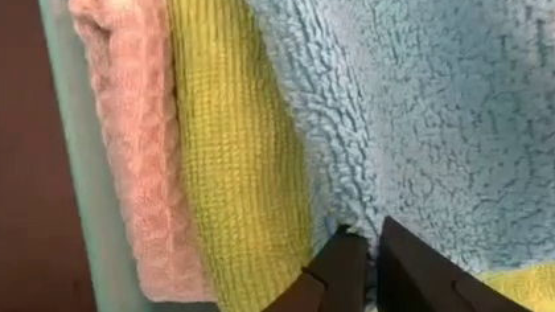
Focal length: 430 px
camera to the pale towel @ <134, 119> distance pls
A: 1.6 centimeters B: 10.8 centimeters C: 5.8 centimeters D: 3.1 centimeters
B
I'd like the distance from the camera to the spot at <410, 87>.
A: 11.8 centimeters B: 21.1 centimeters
A
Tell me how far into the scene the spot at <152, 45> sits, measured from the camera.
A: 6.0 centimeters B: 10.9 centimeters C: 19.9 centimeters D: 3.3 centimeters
B
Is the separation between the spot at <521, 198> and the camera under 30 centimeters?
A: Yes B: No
A
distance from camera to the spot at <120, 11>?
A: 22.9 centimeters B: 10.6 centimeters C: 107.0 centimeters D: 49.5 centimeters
B
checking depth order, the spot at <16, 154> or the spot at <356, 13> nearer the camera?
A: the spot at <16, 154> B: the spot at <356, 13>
B
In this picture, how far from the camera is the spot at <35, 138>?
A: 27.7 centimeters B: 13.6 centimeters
B
